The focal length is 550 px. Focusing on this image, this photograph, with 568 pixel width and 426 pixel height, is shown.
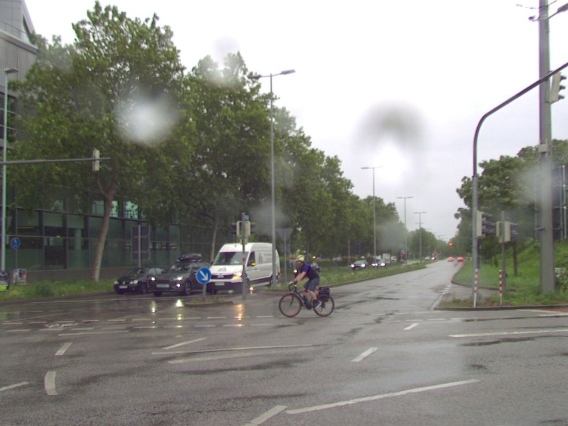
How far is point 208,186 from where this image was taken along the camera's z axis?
1665 inches

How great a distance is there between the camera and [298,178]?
2319 inches

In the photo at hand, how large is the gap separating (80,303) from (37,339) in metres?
17.8

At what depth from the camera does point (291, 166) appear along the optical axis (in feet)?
182

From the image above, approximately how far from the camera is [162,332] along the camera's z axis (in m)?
12.3

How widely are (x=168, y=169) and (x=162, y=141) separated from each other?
1829mm

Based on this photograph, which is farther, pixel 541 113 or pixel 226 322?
pixel 541 113

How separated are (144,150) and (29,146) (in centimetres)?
814

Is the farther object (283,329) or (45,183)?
(45,183)

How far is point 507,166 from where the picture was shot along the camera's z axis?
38.0 m

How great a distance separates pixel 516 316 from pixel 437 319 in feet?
8.11

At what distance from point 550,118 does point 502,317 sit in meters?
8.83

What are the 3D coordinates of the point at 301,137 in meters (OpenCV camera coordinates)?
(1.83, -7.90, 60.64)

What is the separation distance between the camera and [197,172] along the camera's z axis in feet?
137

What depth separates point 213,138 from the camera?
4158 cm

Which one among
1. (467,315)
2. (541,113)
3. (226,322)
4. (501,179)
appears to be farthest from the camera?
(501,179)

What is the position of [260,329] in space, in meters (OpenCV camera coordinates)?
(-0.57, 2.65, 12.90)

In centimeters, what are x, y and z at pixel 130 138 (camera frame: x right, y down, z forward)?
(-796, -375, 2851)

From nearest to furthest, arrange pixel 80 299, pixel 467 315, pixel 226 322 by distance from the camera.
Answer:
1. pixel 226 322
2. pixel 467 315
3. pixel 80 299

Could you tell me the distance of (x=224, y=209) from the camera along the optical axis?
41.4 metres

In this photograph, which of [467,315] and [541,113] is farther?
[541,113]

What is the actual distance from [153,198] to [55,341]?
3113cm

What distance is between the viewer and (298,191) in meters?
59.1
